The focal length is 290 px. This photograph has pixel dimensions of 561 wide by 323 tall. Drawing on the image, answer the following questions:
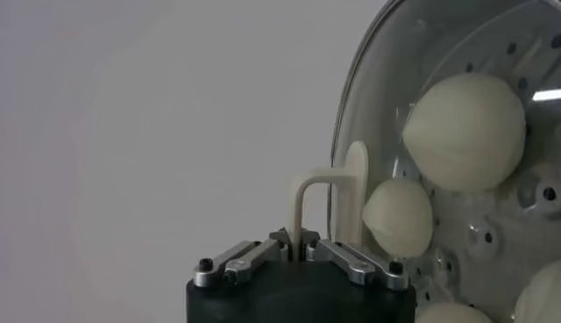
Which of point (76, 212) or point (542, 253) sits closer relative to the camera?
point (542, 253)

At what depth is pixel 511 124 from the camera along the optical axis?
16.5cm

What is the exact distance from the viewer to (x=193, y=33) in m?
0.495

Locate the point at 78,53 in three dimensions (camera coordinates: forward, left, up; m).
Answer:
(0.474, 0.338, 0.180)

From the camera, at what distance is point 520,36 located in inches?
6.62

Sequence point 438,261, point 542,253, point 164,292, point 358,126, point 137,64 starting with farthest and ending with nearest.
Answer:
point 164,292 > point 137,64 > point 358,126 > point 438,261 > point 542,253

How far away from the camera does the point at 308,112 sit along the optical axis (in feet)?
1.758

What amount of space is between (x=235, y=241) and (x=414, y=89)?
42.4 centimetres

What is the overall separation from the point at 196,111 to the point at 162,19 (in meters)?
0.163

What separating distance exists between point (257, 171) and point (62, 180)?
1.106ft

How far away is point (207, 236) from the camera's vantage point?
544 millimetres

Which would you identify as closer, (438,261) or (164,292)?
(438,261)

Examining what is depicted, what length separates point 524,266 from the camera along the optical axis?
16.7 centimetres

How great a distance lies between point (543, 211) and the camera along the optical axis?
15.7 cm

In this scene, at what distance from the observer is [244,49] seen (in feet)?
1.670

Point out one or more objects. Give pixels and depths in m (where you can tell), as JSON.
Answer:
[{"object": "glass lid", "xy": [350, 123]}, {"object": "perforated tray", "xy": [491, 238], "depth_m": 0.190}]

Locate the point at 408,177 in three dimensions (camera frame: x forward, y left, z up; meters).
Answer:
(0.281, -0.123, -0.015)

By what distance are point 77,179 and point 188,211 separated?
197mm
